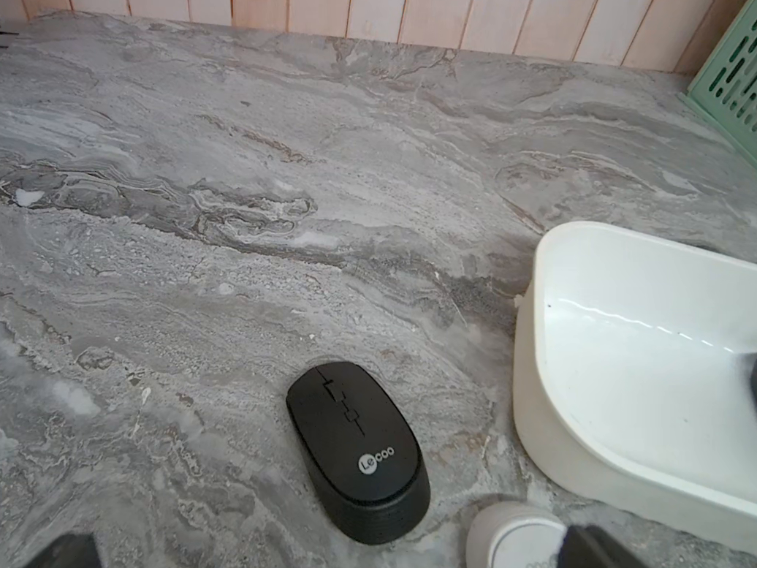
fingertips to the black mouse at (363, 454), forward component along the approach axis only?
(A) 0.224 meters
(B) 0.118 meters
(B) 0.118 meters
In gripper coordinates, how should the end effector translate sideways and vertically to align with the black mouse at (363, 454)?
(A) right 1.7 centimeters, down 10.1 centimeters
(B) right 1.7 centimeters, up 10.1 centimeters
(A) right 1.7 centimeters, down 10.1 centimeters
